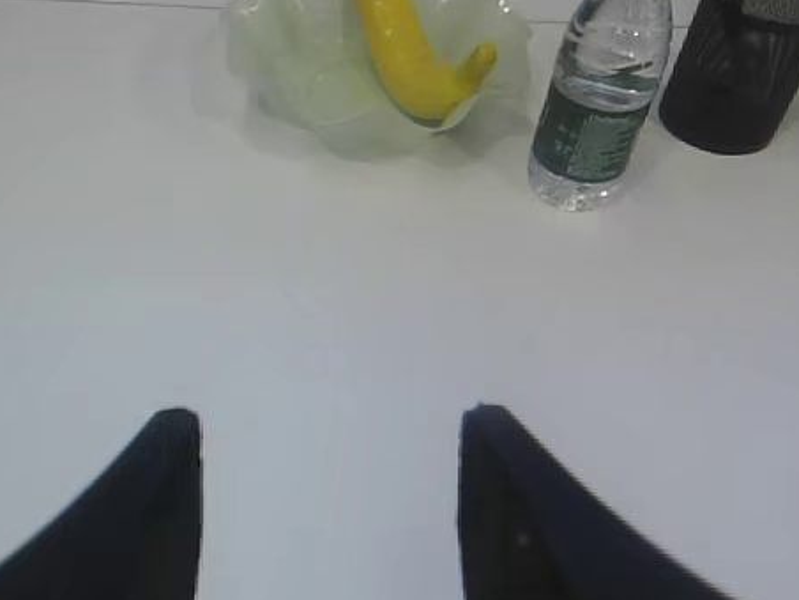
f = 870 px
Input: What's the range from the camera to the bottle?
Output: 486 millimetres
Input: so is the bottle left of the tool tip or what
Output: no
